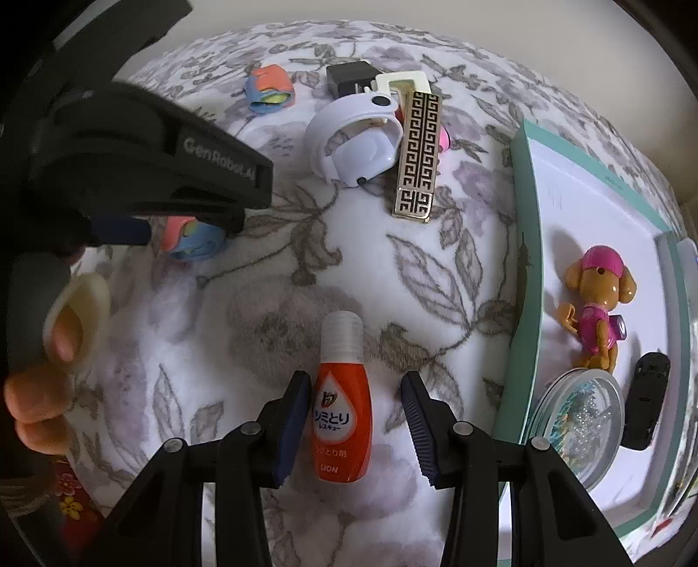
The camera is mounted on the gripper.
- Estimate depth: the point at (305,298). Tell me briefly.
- The point at (305,298) is at a depth of 135 mm.
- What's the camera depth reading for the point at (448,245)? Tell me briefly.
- The depth of the point at (448,245) is 141 mm.
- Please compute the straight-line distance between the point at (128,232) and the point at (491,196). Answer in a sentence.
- The segment joining the point at (128,232) and the point at (491,196) has a length of 238 mm.
